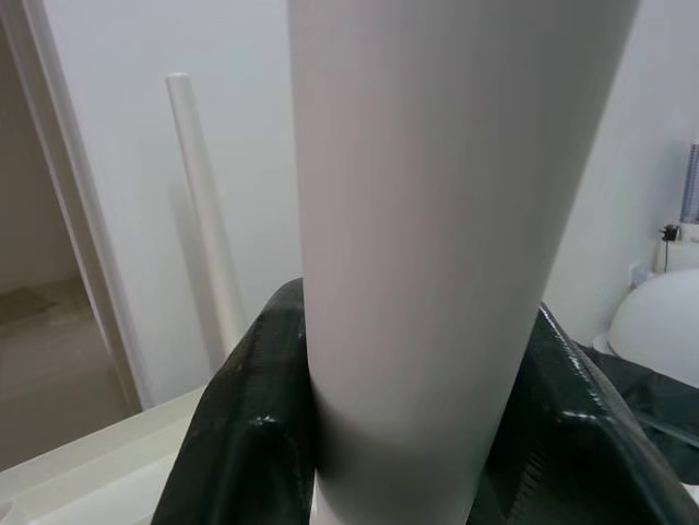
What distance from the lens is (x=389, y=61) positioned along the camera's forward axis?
0.155ft

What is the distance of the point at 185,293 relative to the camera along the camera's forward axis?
0.580 metres

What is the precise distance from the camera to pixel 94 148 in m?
0.490

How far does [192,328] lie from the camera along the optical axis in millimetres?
600

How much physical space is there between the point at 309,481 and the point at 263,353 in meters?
0.019

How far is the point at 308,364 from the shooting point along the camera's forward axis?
6.3cm

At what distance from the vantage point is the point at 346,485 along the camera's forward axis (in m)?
0.066

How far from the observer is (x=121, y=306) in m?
0.566

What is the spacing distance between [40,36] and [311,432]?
0.572 m

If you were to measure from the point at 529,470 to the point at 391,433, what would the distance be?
0.060ft

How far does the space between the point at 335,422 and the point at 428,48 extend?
48 mm

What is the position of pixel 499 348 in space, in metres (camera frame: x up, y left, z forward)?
(-0.011, -0.018, 0.055)

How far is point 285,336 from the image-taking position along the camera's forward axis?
64mm

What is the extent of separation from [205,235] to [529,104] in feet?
1.546

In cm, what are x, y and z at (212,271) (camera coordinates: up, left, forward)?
(-1.0, 16.3, 49.5)

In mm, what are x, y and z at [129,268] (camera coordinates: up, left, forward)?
(-7, 284, 543)

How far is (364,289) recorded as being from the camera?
0.052 meters

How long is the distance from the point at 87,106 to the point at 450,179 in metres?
0.552
